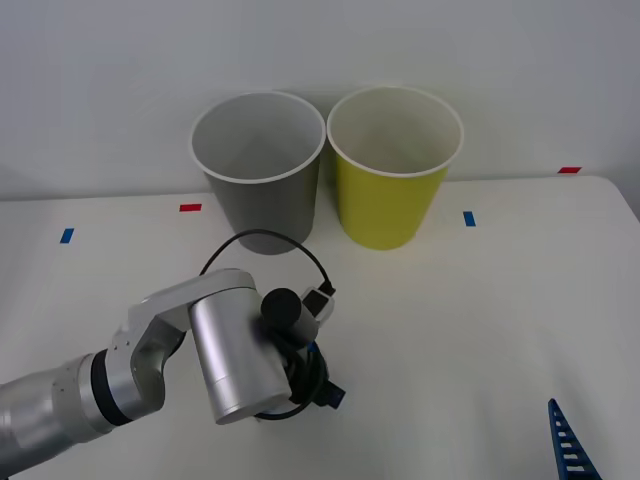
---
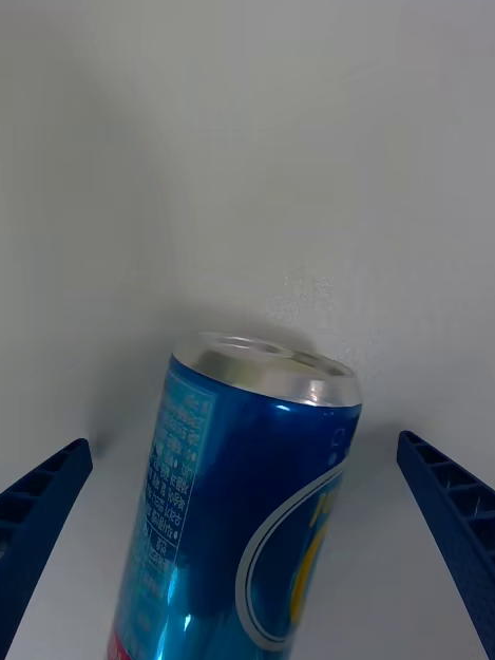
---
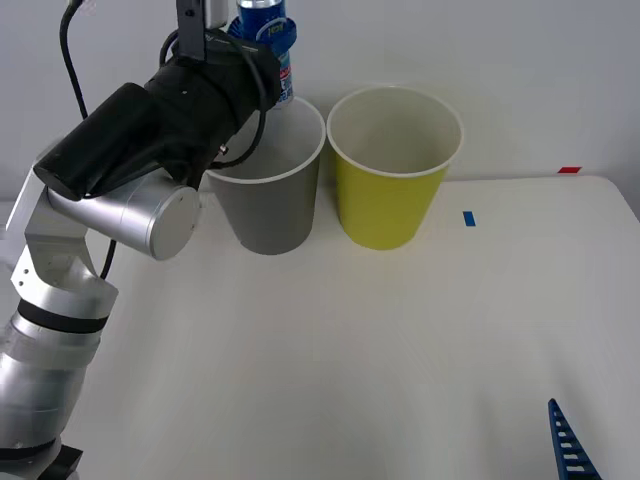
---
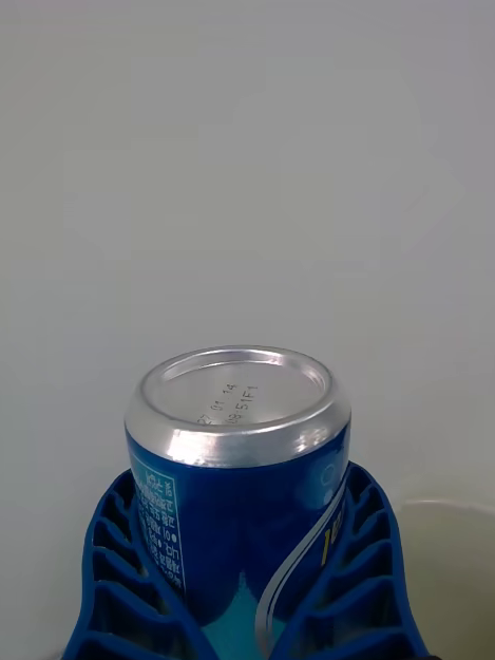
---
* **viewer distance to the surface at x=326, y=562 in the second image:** 13.6 cm
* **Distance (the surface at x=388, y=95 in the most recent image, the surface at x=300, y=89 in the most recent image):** 6.1 cm
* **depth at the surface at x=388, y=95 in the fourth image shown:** 27.6 cm
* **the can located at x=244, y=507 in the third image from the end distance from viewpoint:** 9.1 cm
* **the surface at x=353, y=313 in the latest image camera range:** 28.9 cm
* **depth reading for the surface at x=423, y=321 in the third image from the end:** 13.3 cm
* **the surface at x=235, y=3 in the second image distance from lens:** 13.1 cm
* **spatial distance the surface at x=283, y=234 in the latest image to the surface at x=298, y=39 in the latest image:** 12.7 cm
